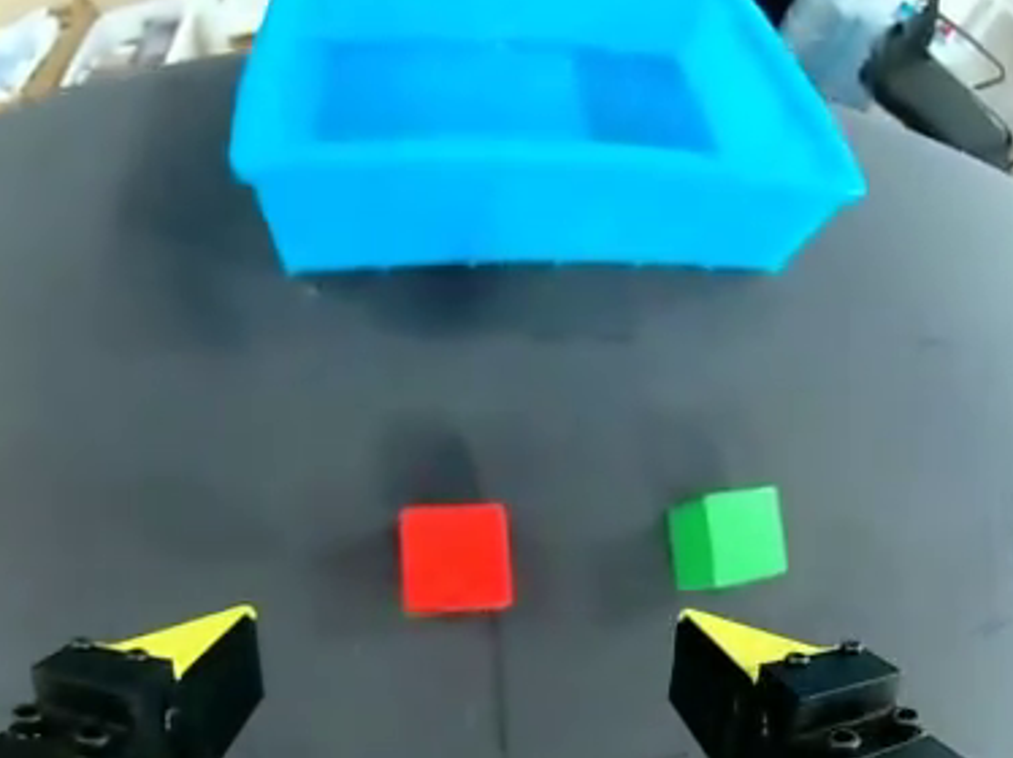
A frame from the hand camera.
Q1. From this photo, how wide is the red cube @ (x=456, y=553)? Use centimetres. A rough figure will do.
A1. 3cm

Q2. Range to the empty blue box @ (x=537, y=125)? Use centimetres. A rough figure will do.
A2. 25cm

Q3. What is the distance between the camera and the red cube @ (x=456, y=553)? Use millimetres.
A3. 159mm

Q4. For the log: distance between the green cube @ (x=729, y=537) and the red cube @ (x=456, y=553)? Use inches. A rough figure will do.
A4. 3in

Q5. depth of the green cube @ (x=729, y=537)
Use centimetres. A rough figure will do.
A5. 17cm

